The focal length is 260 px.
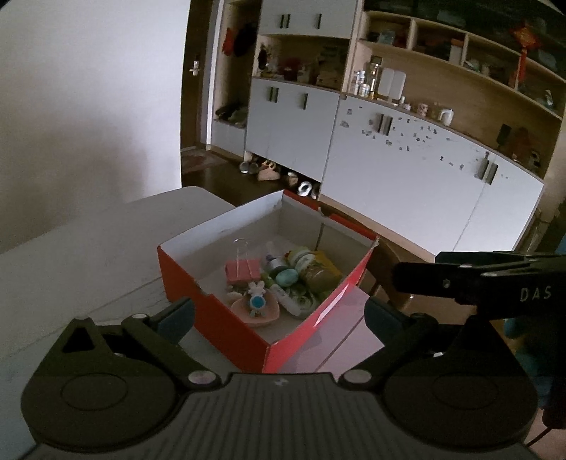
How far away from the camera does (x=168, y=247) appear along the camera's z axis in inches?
13.90

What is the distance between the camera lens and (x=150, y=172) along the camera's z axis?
4.106ft

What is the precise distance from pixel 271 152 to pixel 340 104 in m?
0.875

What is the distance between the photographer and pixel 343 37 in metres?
1.542

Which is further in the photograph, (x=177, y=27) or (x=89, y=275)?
(x=177, y=27)

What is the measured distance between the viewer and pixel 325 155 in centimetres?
209.8

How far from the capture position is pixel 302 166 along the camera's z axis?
7.557 feet

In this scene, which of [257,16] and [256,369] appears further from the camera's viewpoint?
[257,16]

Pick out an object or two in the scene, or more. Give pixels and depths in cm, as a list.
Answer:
- red cardboard box (226, 329): 28.8 cm
- blue-and-white toy (256, 304): 38.8 cm
- pink binder clip (243, 271): 40.1 cm
- white table (88, 255): 43.6 cm

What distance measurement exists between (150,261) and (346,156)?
182.2cm

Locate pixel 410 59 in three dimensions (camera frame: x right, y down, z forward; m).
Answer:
(1.016, -1.368, 1.539)

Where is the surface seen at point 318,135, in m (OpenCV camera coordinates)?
(0.316, -0.826, 2.067)

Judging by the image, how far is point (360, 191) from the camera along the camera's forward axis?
2019mm

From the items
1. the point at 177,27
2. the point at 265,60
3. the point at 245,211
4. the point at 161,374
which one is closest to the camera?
the point at 161,374

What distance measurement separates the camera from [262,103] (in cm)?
230.7

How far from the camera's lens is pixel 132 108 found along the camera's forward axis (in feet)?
3.268

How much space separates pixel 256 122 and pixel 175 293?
7.942 ft

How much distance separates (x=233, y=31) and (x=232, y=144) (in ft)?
4.551
